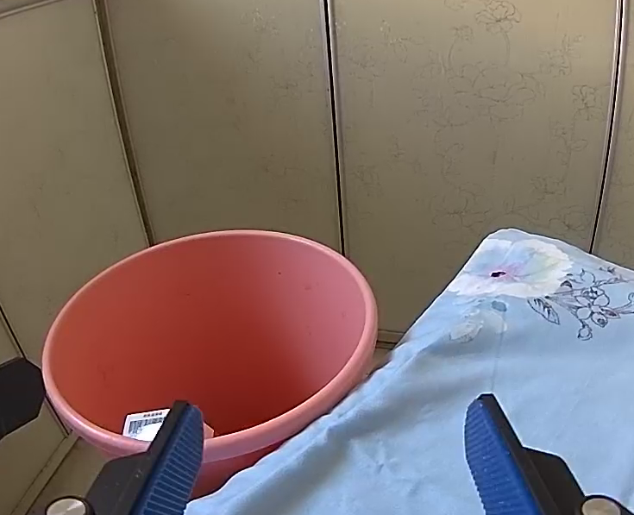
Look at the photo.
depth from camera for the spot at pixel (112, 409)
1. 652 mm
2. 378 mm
2. 378 mm
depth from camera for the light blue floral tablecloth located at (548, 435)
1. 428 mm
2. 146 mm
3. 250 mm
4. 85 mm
3. 250 mm
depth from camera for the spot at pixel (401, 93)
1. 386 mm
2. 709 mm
2. 709 mm
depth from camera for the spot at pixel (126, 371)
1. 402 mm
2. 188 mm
1. 402 mm
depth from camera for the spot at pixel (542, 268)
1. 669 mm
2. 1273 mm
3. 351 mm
3. 351 mm
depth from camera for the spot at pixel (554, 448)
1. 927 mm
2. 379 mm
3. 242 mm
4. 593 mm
3. 242 mm
